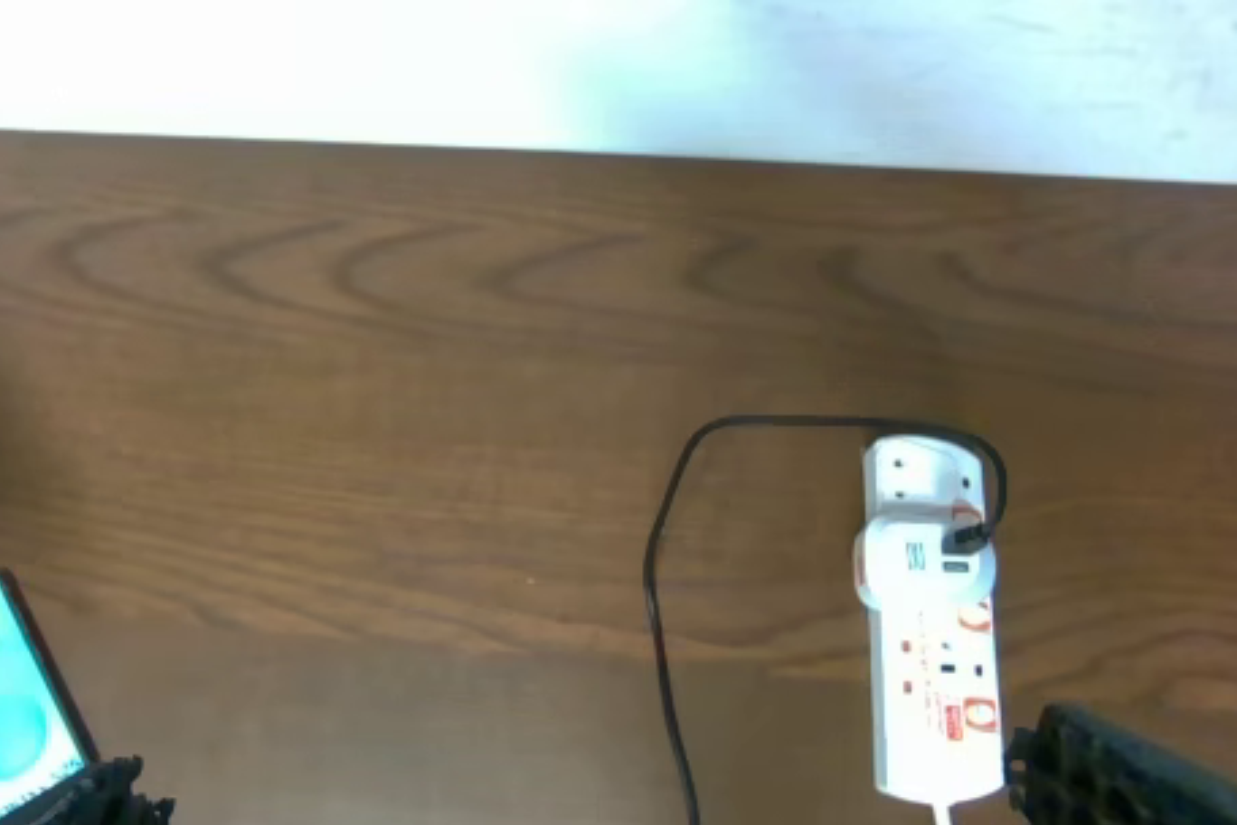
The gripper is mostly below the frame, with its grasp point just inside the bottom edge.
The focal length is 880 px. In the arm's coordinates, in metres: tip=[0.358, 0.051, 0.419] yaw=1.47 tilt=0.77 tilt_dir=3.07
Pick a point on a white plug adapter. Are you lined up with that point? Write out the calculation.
White plug adapter: pixel (926, 584)
Where the gripper would land if lowered vertically: (575, 797)
Offset right in the picture: about 0.187 m
Offset up in the picture: about 0.107 m
Picture right, in the arm's axes = (cos(yaw), sin(yaw)) = (cos(1.47), sin(1.47)) = (0.101, 0.995)
Picture up, in the arm's axes = (-sin(yaw), cos(yaw)) = (-0.995, 0.101)
Move = offset right * picture right + offset up * picture up = 0.187 * (0.101, 0.995) + 0.107 * (-0.995, 0.101) = (-0.088, 0.197) m
Goal = tip + move = (0.358, 0.051) + (-0.088, 0.197) = (0.270, 0.248) m
Distance to move = sqrt((-0.088)^2 + 0.197^2) = 0.216 m
Lined up (within 0.02 m)? 0.216 >= 0.02, so no
